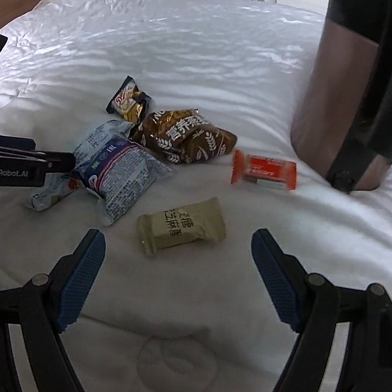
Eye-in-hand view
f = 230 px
[INFO] the olive-beige candy packet at (181, 225) span: 6 centimeters
[INFO] camera-to-small orange wrapped bar at (263, 170) distance: 20 centimeters
[INFO] Euclidean the tall brown-and-black kettle-like appliance at (360, 86)–the brown crumpled bag at (185, 138): 17 centimeters
